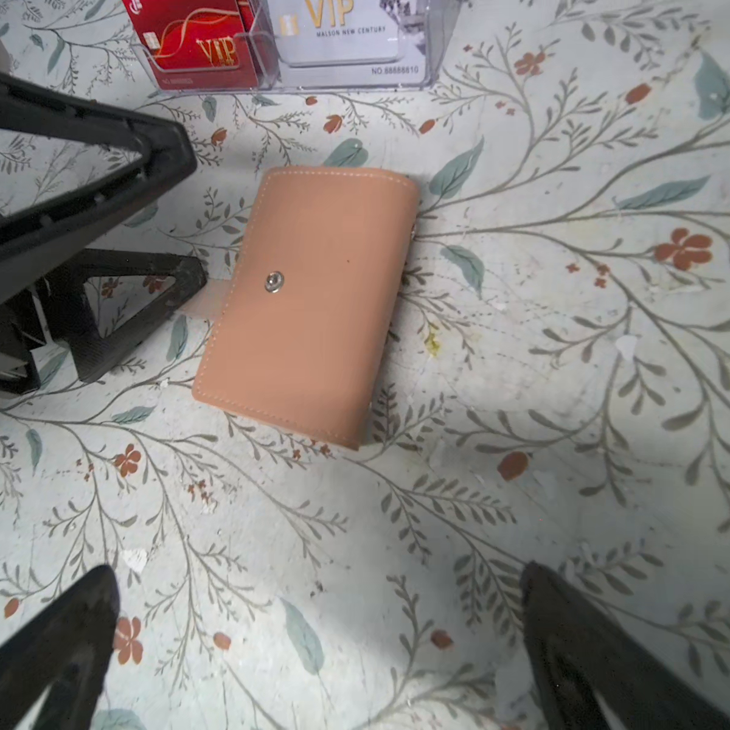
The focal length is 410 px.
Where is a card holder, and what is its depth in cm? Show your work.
Pixel: (308, 303)
Edge pixels: (262, 422), (324, 166)
Size in the image = sqrt((324 - 262)^2 + (422 - 166)^2) = 263 px
Real size ≈ 10.5 cm
Distance = focal length * real size / size in the image = 410 * 10.5 / 263 = 16.4 cm
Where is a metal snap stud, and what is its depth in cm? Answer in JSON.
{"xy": [274, 281], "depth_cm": 16.8}
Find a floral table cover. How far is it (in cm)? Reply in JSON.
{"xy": [645, 379], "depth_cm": 13.9}
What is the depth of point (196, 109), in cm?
27.2
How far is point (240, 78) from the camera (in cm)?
25.2
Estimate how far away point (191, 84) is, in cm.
27.1
